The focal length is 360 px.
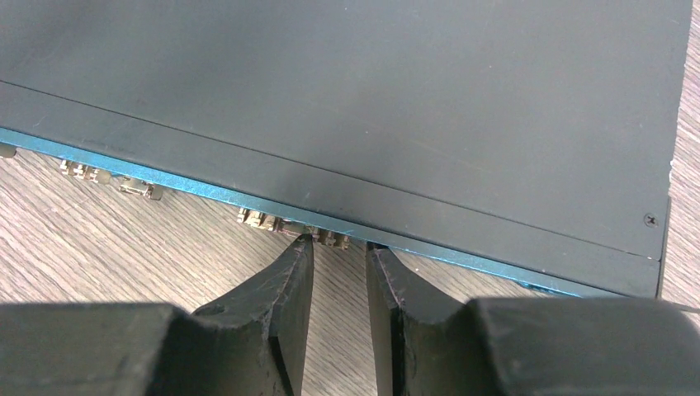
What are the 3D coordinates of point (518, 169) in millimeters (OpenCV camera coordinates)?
(64, -12, 132)

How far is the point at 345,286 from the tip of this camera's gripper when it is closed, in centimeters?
2.6

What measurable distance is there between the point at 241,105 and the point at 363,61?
4.8 centimetres

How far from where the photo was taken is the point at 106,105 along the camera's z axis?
0.13m

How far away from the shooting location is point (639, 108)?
139 mm

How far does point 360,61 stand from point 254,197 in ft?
0.21

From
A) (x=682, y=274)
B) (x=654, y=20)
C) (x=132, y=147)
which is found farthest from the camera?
(x=682, y=274)

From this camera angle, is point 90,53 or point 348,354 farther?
point 348,354

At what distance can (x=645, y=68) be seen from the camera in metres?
0.14

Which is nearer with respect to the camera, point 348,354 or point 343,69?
point 343,69

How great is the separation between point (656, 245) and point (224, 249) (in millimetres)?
175

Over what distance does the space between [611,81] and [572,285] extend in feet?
0.27

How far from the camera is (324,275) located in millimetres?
165

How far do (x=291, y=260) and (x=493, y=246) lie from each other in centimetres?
7.2

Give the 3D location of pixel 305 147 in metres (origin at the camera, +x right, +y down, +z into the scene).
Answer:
(-0.015, -0.020, 0.129)

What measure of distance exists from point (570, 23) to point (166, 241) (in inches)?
7.70

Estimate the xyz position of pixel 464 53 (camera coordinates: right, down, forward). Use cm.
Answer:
(4.6, -5.7, 13.6)

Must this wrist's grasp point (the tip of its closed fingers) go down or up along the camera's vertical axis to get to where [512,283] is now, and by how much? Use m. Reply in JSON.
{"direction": "down", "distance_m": 0.021}

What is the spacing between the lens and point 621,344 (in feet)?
0.10

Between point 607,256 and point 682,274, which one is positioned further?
point 682,274

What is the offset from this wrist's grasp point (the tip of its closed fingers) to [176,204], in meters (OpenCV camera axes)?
(-0.076, -0.017, 0.016)

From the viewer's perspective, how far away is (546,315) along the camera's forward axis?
3.3cm

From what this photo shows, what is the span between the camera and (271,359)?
0.06 metres

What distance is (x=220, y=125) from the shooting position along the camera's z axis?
0.420 feet

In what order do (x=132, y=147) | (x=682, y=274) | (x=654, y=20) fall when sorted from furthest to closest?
(x=682, y=274), (x=654, y=20), (x=132, y=147)

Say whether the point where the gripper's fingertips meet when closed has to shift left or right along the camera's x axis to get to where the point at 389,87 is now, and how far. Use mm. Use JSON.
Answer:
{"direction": "right", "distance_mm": 19}

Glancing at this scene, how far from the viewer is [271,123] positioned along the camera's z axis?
129 millimetres
